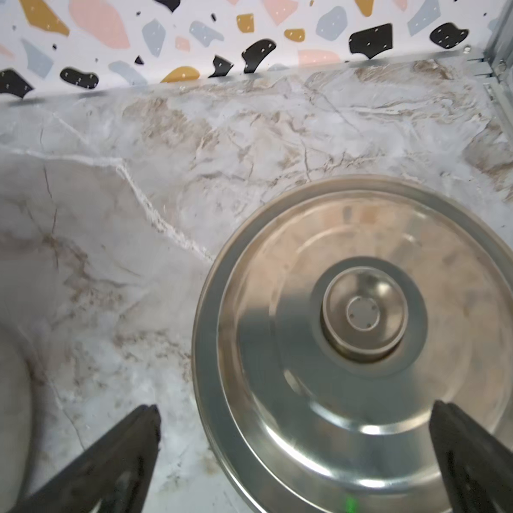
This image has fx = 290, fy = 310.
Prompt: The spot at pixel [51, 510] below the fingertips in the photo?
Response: yes

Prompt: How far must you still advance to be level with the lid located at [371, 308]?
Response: approx. 11.2 cm

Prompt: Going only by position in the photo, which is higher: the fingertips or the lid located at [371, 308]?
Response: the lid located at [371, 308]

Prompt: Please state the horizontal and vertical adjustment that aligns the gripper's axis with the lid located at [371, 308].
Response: right 5.3 cm, then down 4.1 cm

